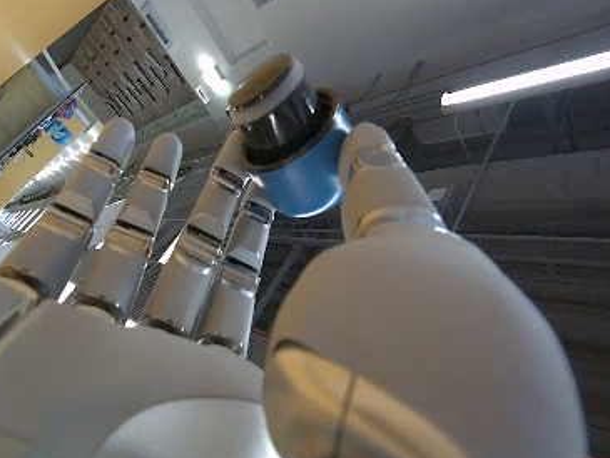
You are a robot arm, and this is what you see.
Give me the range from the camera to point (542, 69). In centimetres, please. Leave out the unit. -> 266.1
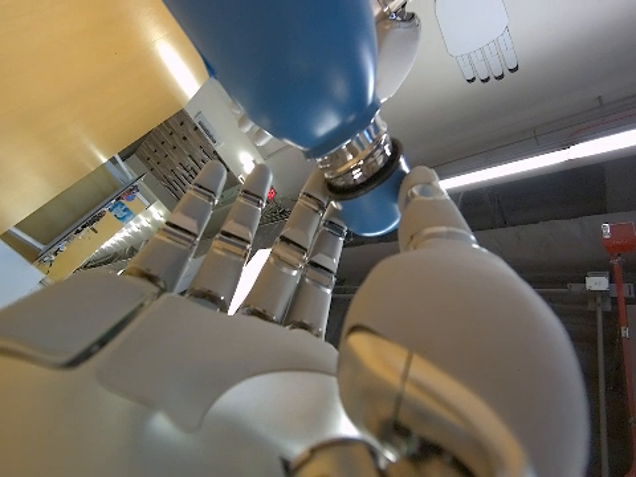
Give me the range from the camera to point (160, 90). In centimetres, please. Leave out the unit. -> 82.4
